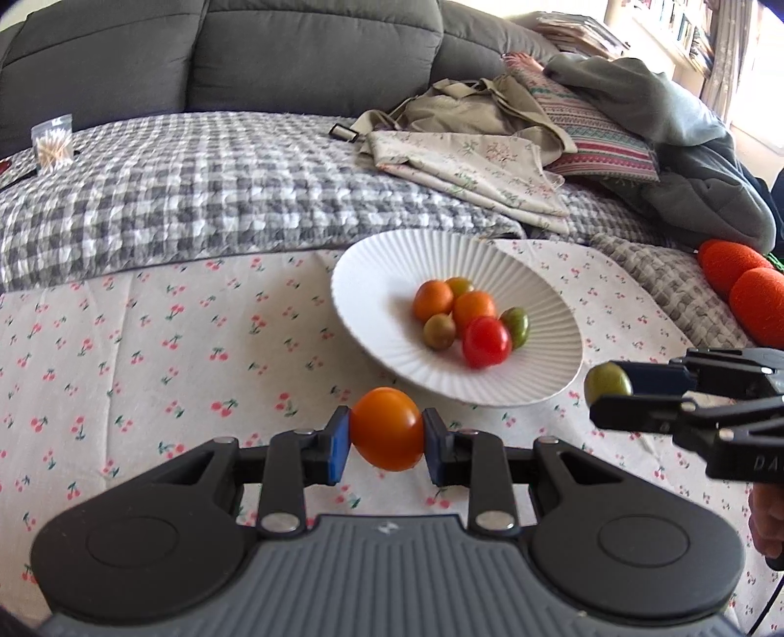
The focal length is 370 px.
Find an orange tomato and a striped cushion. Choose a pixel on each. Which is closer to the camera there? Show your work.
Orange tomato: at (385, 421), depth ~ 13.7 cm
Striped cushion: at (608, 151), depth ~ 56.6 cm
Compare the depths: 13.7 < 56.6
Closer to the camera: orange tomato
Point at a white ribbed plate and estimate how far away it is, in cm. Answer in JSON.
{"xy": [377, 280], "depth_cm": 30.9}
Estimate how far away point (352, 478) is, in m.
0.202
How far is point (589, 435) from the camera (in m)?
0.252
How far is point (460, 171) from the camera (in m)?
0.442
